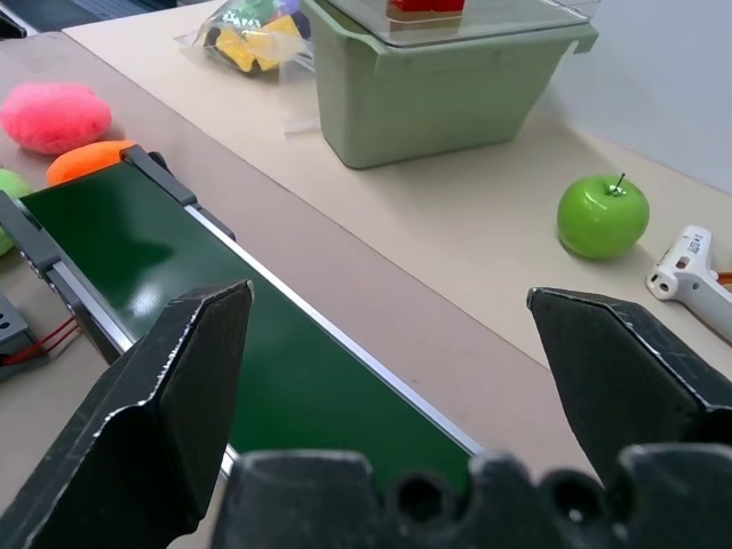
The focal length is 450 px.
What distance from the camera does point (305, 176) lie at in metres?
0.48

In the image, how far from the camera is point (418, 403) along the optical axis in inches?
9.19

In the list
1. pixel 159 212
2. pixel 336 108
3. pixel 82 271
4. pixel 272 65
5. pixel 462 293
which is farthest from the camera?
pixel 272 65

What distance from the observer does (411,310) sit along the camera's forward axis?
0.36m

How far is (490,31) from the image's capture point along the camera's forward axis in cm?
39.1

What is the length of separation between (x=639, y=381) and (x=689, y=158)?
1.902 feet

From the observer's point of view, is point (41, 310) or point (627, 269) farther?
point (627, 269)

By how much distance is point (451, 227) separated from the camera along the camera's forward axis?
44.2 cm

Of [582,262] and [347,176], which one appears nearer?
[582,262]

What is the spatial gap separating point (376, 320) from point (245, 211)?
0.564 feet

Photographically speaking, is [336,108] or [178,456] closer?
[178,456]

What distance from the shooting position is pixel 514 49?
413mm

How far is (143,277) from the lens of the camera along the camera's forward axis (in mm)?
276

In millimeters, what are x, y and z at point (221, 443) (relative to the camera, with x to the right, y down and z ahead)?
(-24, 30, 78)

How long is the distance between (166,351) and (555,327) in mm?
75

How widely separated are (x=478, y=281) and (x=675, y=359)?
0.34m

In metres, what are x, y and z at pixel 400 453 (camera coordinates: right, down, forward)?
(0.020, 0.086, 0.213)

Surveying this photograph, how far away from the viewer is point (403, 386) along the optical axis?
0.787ft

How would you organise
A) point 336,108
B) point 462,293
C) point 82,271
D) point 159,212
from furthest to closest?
point 336,108, point 462,293, point 159,212, point 82,271

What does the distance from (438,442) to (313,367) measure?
74 millimetres

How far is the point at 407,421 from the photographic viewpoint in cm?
22.5

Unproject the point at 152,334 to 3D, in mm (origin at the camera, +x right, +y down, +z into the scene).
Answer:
(-31, 9, 68)

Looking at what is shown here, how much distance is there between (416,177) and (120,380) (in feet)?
1.50
